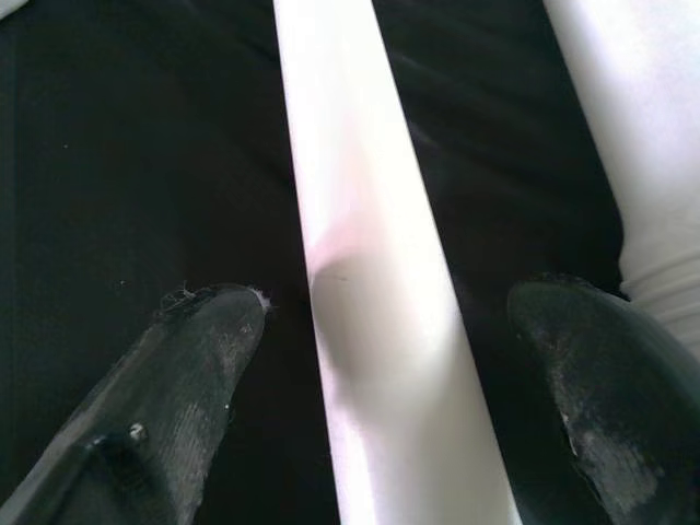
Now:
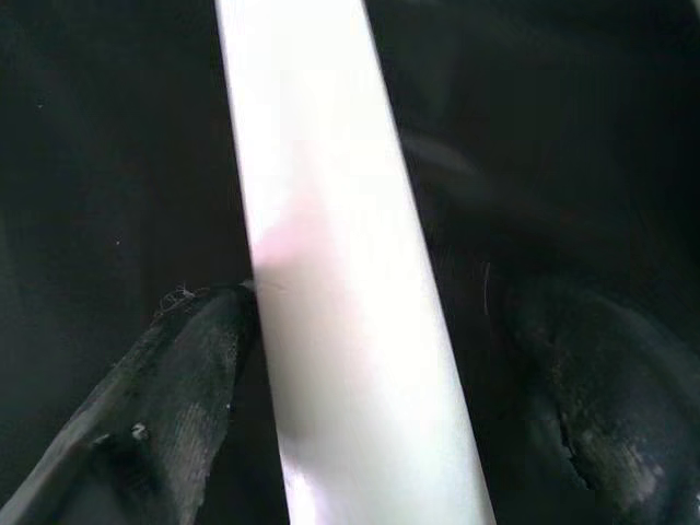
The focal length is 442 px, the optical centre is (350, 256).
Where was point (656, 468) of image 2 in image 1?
on the gripper
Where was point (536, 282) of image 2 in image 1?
on the gripper
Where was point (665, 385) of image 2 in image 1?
on the gripper
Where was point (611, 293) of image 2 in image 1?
on the gripper
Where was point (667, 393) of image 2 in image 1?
on the gripper
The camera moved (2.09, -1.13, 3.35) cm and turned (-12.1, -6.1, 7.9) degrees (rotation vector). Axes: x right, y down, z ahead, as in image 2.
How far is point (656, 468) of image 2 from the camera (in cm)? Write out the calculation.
In image 1: it moves with the camera, so can't triangulate
Depth ≈ 5.8 cm
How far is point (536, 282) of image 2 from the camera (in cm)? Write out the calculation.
In image 1: it moves with the camera, so can't triangulate
Depth ≈ 9.0 cm
